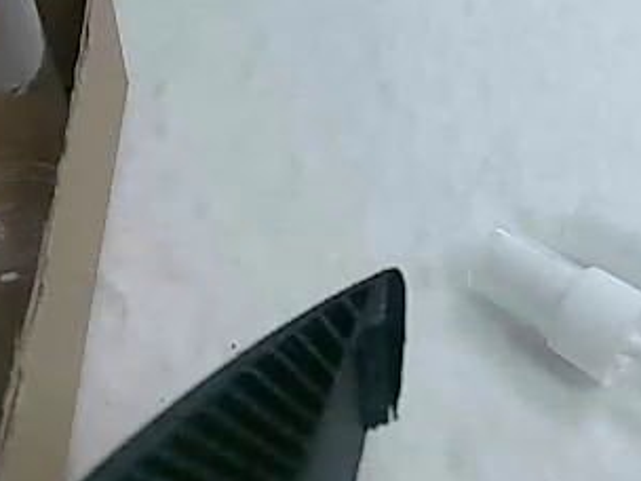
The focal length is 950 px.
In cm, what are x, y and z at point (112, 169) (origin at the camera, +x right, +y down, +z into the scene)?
(-5.3, -1.8, 25.3)

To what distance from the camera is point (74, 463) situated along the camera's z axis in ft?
0.702

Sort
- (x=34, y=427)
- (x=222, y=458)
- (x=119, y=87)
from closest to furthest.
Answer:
(x=222, y=458) < (x=34, y=427) < (x=119, y=87)

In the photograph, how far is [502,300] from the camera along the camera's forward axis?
227mm

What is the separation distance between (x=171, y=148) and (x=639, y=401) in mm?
137

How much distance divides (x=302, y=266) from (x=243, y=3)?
3.94 inches

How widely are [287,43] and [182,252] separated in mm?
79

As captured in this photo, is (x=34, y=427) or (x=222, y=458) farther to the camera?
(x=34, y=427)

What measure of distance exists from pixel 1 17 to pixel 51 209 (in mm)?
46

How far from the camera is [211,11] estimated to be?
0.968 feet

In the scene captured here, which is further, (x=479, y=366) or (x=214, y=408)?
(x=479, y=366)

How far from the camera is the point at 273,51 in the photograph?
28.4cm

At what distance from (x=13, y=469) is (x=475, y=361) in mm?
102

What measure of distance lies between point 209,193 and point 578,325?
0.101m

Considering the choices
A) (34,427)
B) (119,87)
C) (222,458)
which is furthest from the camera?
(119,87)

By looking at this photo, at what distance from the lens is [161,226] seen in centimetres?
24.8

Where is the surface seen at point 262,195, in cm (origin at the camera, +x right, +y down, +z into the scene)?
(-1.5, -1.2, 25.4)

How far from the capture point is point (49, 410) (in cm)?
19.5

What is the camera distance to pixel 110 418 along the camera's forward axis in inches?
8.63

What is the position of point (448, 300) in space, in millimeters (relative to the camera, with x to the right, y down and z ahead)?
(31, 15, 234)

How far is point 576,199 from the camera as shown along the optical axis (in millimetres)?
251

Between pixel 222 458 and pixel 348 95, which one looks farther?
pixel 348 95

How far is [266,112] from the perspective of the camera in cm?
27.0
